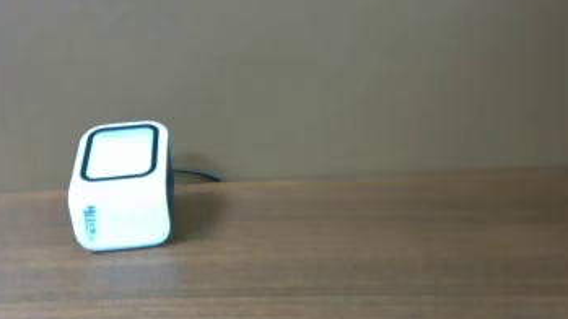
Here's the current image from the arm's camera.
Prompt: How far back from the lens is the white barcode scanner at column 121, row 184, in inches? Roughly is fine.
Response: I'd estimate 19 in.

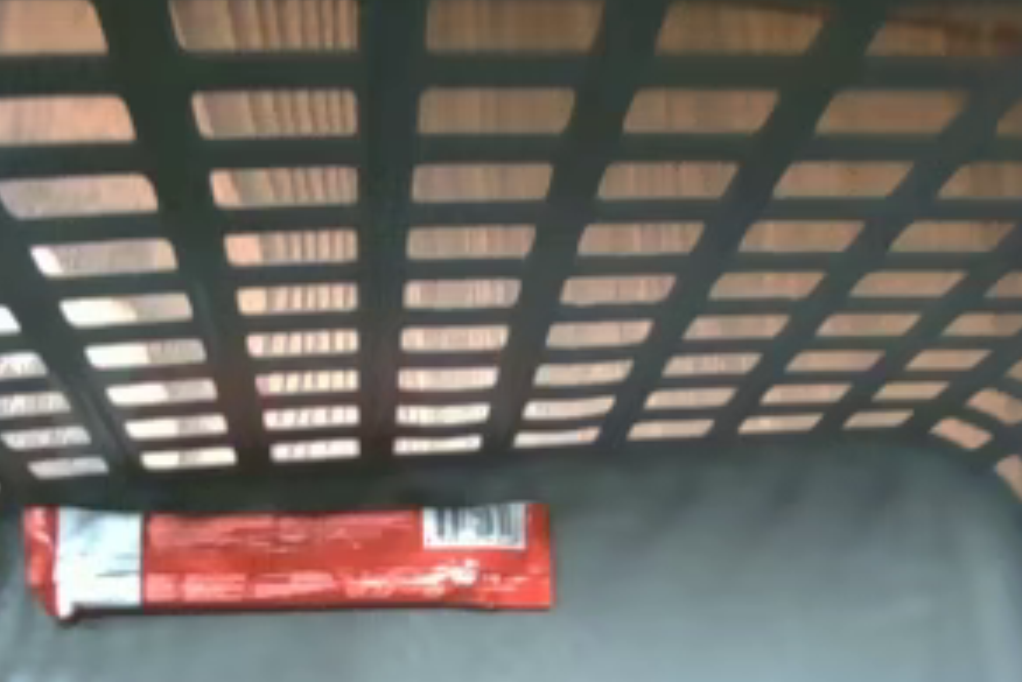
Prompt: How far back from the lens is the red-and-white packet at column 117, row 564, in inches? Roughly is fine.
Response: I'd estimate 13 in.

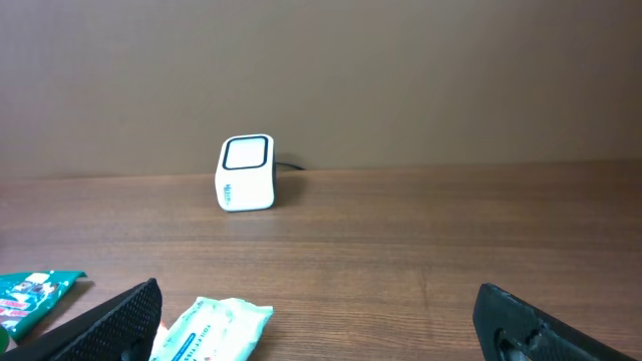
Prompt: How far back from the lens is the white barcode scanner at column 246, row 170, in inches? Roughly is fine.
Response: I'd estimate 20 in.

